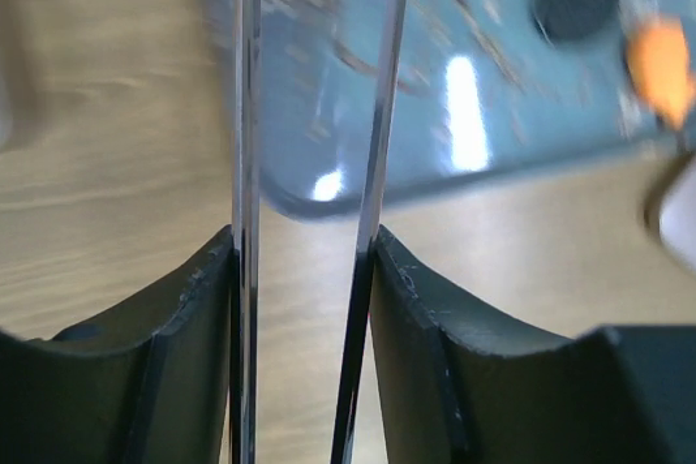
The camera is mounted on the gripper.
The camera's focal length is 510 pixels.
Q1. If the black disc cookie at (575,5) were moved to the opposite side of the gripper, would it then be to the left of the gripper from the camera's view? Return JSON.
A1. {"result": "yes"}

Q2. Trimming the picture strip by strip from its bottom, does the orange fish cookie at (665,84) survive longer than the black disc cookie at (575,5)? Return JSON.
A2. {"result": "no"}

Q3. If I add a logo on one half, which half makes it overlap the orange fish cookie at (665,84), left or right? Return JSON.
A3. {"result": "right"}

